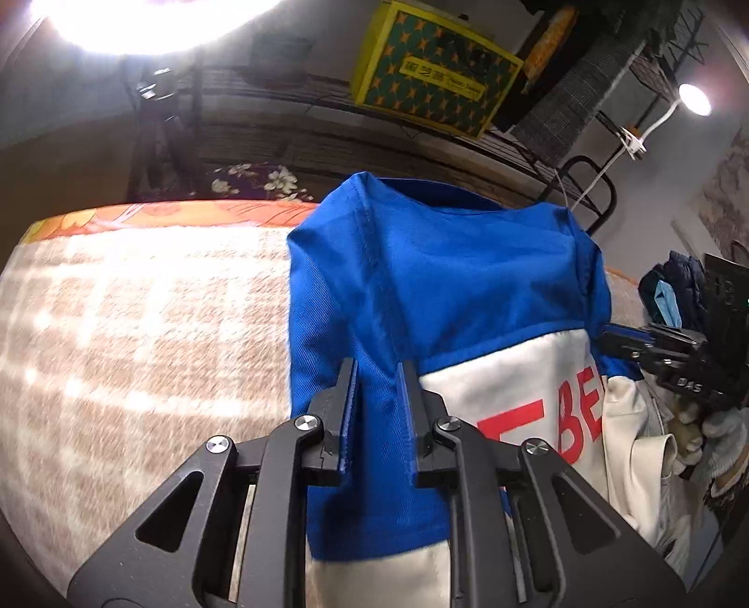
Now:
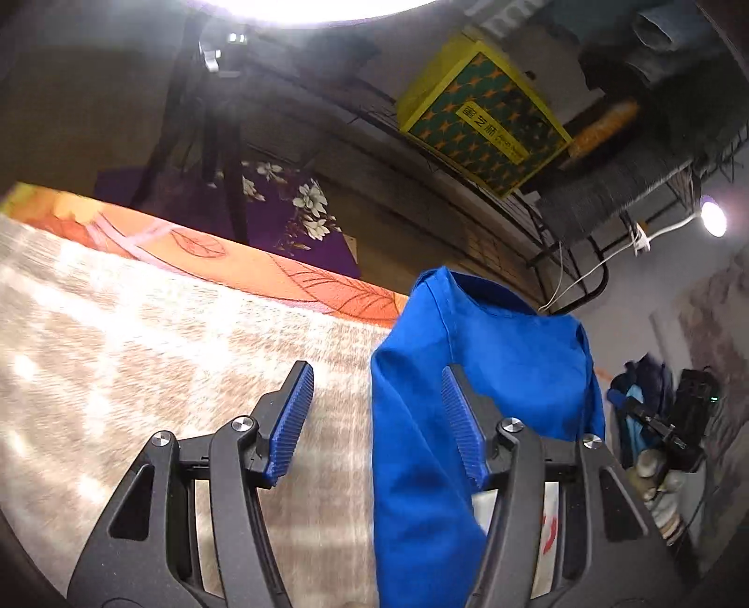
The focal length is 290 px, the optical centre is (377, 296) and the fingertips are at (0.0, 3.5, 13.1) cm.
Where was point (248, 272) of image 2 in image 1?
[195, 214]
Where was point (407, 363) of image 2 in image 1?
[318, 237]
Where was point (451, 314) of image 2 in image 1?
[360, 197]
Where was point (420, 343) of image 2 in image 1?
[327, 219]
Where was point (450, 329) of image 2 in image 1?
[357, 206]
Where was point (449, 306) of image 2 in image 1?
[359, 191]
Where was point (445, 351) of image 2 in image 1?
[348, 220]
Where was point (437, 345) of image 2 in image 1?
[344, 218]
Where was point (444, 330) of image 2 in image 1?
[351, 208]
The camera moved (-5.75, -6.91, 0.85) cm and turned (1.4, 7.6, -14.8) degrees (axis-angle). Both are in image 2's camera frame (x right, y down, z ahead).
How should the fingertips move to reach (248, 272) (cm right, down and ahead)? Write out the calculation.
Same point in image 1: (195, 214)
Lens distortion: too large to triangulate
Depth: about 13.4 cm
Right of the camera: about -6.4 cm
Down from the camera: about -1.2 cm
Offset = (right, down, depth) - fingertips = (-6.4, -1.2, 13.4) - (0.0, 3.5, 13.1) = (-6.4, -4.7, 0.3) cm
Between the fingers? no
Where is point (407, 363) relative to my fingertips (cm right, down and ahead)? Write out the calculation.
Same point in image 1: (318, 237)
Lens distortion: small
With the camera's turn undone = (318, 237) rotated by (-1.4, -7.6, 14.8) degrees = (294, 224)
Parallax in y = 224 - 363 = -139 px
Pixels from centre = 224 - 296 = -72 px
Depth = (focal length * move down - pixels from centre * move ahead) / parallax = (290 * (-6.91) - (-72) * 0.85) / (-139) = (-2003.9 - (-61.2)) / (-139) = -1942.7 / (-139) = 14.0 cm
Right of the camera = (x - centre x) * depth / focal length = (407 - 377) * 14.0 / 290 = 1.4 cm
Down from the camera = (y - centre y) * depth / focal length = (363 - 296) * 14.0 / 290 = 3.2 cm
Offset = (right, down, depth) - fingertips = (1.4, 3.2, 14.0) - (0.0, 3.5, 13.1) = (1.4, -0.3, 0.9) cm
Between the fingers? maybe
